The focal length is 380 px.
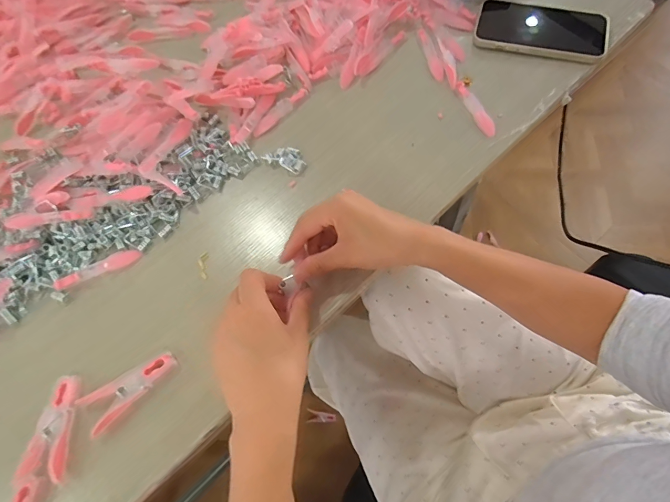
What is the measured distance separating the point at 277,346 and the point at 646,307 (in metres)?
0.28

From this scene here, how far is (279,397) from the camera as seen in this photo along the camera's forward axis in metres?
0.27

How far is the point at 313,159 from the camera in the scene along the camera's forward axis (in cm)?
40.4

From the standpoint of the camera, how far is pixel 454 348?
0.40 metres

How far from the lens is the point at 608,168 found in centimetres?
114.5

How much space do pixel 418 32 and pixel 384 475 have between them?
550mm

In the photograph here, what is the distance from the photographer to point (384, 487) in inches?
18.59

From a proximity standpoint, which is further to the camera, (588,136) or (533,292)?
(588,136)

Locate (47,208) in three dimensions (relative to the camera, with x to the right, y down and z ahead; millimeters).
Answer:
(-275, -42, 401)

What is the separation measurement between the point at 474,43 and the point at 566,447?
445 millimetres

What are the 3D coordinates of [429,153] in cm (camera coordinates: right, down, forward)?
(10.1, -10.3, 38.6)

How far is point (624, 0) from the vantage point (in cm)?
40.3

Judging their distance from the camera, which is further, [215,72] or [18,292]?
[215,72]

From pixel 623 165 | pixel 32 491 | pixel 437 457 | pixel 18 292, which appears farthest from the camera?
pixel 623 165

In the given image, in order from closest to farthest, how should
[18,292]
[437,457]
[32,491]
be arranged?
1. [32,491]
2. [18,292]
3. [437,457]

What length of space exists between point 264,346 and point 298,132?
0.25 m

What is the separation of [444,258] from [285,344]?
142 mm

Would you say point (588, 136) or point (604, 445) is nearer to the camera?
point (604, 445)

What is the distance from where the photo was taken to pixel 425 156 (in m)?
0.39

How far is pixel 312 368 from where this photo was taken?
0.63 metres

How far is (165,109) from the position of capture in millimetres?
437

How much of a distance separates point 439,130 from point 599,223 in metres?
1.04

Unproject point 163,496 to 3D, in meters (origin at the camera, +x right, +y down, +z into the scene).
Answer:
(-0.420, 0.611, 0.993)
